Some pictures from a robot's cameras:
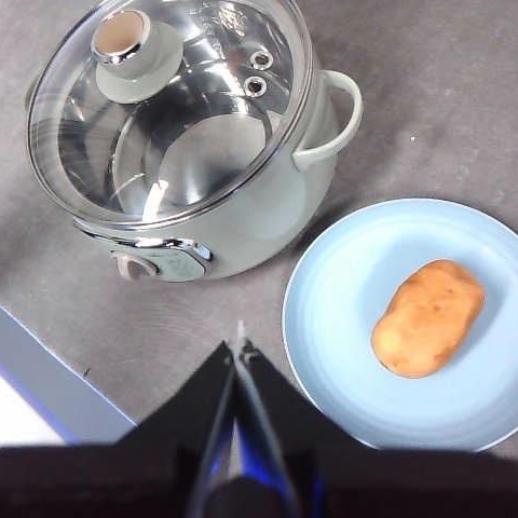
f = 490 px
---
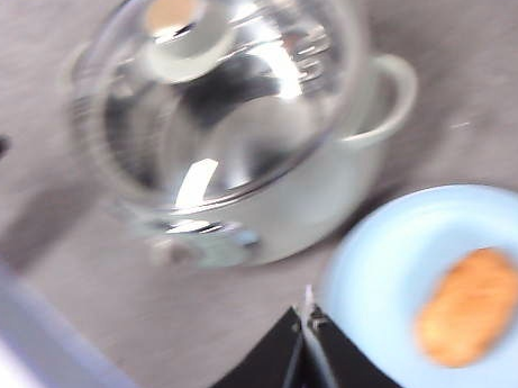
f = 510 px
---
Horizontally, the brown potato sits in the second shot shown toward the right.
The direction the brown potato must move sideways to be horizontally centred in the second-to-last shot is left.
